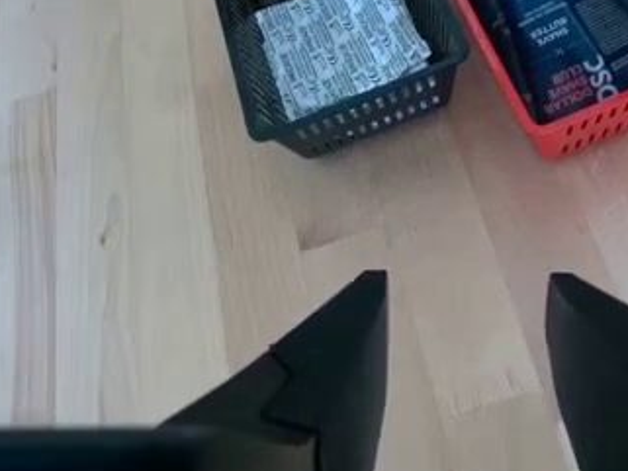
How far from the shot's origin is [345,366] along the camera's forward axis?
72 millimetres

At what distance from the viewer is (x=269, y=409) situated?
0.064m

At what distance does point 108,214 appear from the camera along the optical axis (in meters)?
0.386

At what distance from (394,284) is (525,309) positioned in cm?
6.4

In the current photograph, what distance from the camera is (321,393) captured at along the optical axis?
0.219ft

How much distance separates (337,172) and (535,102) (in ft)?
0.365

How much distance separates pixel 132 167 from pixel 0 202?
0.087 metres

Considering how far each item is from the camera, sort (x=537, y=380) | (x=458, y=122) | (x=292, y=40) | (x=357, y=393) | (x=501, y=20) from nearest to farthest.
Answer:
(x=357, y=393) → (x=537, y=380) → (x=501, y=20) → (x=458, y=122) → (x=292, y=40)

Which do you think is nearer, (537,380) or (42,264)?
(537,380)

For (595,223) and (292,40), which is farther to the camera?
(292,40)

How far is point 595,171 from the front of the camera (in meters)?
0.297

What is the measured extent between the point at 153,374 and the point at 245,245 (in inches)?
3.07

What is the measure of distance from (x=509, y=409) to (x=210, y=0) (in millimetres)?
319

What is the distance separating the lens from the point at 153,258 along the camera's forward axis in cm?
36.4

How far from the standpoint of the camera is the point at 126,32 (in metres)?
0.441

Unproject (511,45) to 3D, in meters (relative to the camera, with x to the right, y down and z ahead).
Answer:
(0.099, -0.095, 0.301)

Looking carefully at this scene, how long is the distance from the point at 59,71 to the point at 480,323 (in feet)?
1.077

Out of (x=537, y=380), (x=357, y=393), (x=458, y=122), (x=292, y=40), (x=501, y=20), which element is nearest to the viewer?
(x=357, y=393)

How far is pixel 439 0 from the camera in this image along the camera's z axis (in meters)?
0.305

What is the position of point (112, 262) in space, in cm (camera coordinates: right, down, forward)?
(-10.8, 1.4, 37.2)

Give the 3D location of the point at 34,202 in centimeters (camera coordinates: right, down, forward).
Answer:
(-16.4, -2.1, 40.8)

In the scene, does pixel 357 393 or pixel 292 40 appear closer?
pixel 357 393

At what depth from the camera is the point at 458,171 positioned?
12.66 inches
